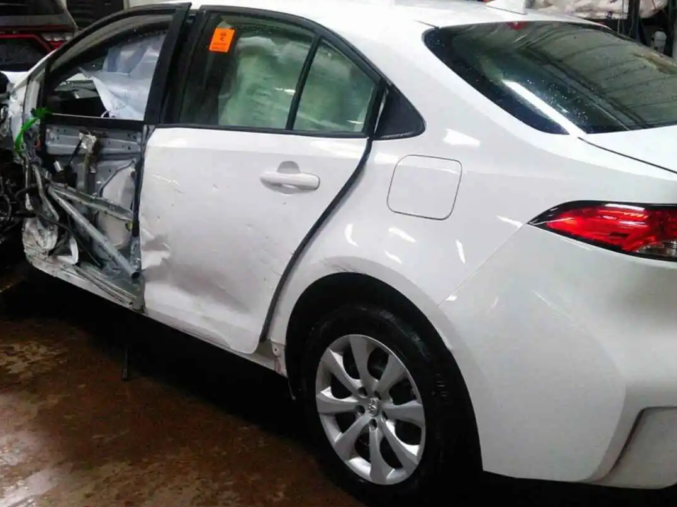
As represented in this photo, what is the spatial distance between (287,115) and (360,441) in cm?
97

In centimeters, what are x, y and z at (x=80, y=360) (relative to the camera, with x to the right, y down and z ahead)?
(-103, 43, 345)

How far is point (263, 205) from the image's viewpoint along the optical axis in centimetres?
241

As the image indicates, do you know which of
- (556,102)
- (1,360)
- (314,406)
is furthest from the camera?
(1,360)

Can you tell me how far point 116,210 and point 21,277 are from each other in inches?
41.6

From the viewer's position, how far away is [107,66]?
3404mm

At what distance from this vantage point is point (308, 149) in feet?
7.62

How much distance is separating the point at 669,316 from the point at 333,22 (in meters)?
1.29

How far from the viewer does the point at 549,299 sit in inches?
69.8

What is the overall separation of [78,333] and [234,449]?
1.31m

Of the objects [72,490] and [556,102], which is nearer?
[556,102]

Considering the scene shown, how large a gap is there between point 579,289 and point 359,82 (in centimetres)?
92

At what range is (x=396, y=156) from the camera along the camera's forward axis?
82.9 inches

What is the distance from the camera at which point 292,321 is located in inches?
94.4

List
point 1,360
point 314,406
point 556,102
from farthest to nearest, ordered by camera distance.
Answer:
1. point 1,360
2. point 314,406
3. point 556,102

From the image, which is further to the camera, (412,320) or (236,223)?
(236,223)

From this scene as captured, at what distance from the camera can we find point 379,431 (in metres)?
2.24

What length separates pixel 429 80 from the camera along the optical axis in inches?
82.6

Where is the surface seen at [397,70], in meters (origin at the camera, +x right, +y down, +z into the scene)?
(0.16, -0.49, 2.17)

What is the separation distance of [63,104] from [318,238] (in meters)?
1.78

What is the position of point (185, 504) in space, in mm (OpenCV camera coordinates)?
(-426, 705, 2427)

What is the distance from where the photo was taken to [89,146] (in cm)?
329

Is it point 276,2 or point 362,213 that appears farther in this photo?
point 276,2
